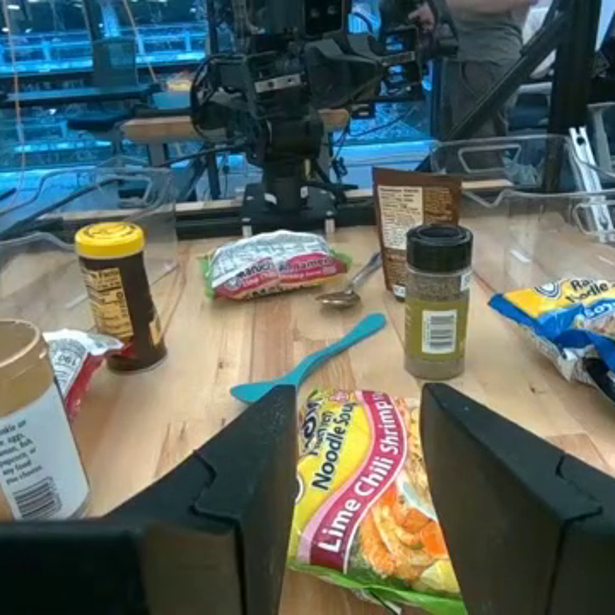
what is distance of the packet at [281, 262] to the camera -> about 53.8 cm
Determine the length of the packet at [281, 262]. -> about 12.8 cm
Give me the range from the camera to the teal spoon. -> about 37.7 cm
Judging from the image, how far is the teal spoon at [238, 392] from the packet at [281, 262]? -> about 19.2 cm
